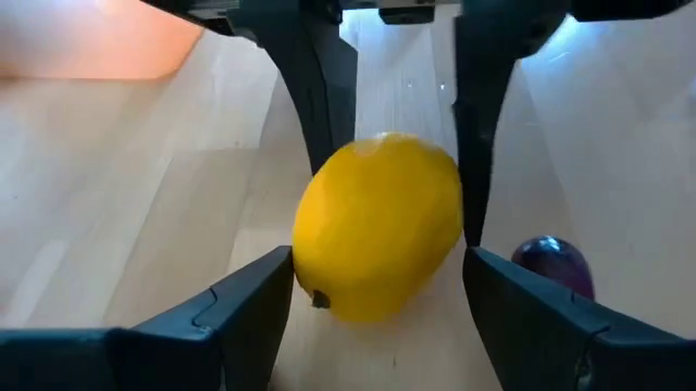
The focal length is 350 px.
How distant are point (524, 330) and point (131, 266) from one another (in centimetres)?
16.1

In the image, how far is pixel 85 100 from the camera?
235 millimetres

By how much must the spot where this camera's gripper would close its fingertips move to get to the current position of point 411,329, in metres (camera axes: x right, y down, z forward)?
(0.012, 0.029, 0.021)

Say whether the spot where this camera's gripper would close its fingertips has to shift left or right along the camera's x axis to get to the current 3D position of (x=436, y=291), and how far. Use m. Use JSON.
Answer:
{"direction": "right", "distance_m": 0.023}

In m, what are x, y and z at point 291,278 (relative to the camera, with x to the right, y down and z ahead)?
(-0.017, 0.022, 0.098)

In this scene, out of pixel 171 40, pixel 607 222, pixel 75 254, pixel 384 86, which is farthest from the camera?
pixel 171 40

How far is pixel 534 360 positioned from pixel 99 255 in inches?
7.15

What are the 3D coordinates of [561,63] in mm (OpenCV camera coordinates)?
(121, -78, 201)

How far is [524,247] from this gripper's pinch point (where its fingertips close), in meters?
0.055

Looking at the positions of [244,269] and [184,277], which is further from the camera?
[184,277]

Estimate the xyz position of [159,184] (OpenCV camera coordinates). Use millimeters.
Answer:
(-101, -8, 185)

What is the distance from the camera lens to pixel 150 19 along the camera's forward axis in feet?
0.699

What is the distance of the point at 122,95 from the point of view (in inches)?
9.17

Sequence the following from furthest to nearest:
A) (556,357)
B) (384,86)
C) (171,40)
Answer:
(171,40) → (384,86) → (556,357)

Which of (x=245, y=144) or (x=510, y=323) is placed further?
(x=245, y=144)

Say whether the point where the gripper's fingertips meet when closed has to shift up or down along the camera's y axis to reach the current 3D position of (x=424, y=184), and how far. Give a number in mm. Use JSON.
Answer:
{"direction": "up", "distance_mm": 23}

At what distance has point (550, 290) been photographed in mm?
73

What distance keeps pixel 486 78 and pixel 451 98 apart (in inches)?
3.89

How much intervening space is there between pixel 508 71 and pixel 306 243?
7.4 centimetres

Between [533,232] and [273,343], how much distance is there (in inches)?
4.52

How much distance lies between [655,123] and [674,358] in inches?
6.90

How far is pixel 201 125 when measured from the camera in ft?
0.678

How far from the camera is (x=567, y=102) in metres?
0.184

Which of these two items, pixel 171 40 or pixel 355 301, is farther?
pixel 171 40

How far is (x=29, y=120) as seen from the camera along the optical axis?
23.0 cm

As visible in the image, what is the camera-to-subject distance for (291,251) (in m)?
0.100

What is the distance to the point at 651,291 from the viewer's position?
12.8 centimetres
